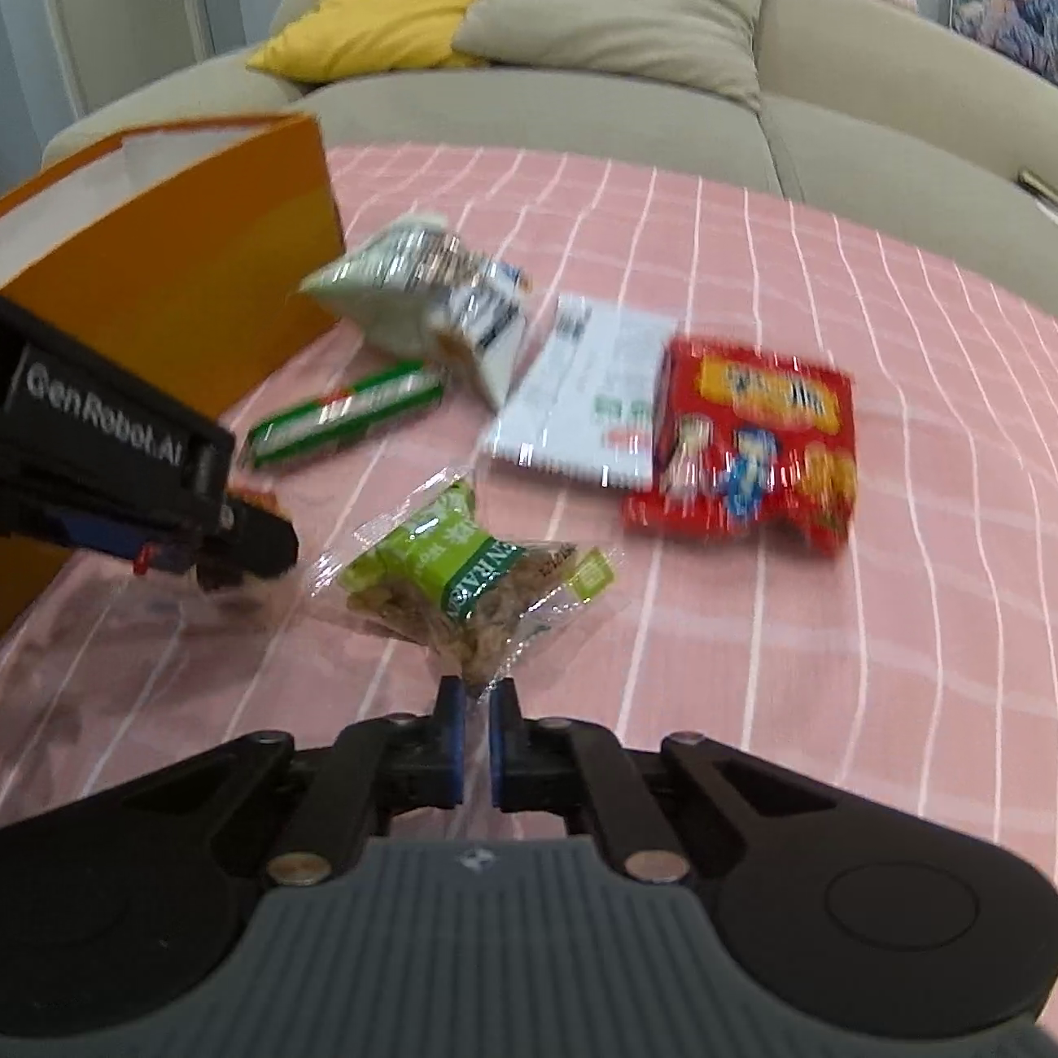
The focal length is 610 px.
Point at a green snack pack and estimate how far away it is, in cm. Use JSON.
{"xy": [314, 427], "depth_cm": 23.1}
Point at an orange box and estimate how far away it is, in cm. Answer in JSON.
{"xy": [169, 244], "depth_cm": 19.4}
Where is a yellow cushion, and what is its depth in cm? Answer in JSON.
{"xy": [346, 38], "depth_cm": 67.9}
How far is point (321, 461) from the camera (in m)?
0.241
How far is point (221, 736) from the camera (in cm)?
17.6
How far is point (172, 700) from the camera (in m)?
0.183
